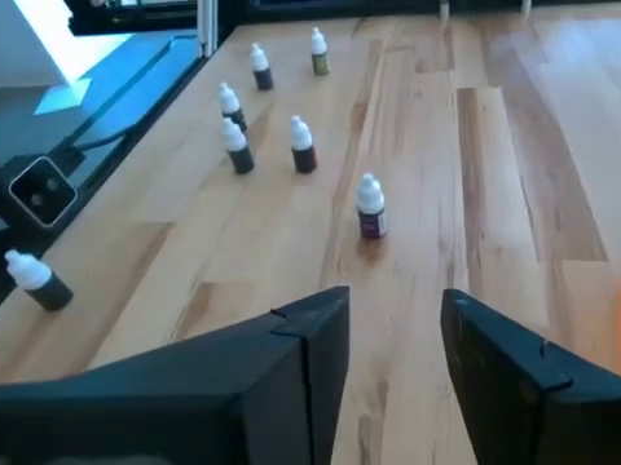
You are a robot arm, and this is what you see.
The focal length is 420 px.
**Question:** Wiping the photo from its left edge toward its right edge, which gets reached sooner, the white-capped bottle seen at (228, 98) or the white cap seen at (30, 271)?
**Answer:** the white cap

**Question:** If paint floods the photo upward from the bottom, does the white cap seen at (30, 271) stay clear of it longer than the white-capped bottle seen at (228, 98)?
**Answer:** no

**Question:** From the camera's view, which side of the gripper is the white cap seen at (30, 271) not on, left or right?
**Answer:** right

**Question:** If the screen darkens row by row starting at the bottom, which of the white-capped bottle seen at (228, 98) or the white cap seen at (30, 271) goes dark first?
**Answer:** the white cap

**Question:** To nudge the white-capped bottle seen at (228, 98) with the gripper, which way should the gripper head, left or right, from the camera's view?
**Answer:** left

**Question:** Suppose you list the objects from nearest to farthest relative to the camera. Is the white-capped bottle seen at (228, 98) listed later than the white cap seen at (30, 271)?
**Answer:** yes

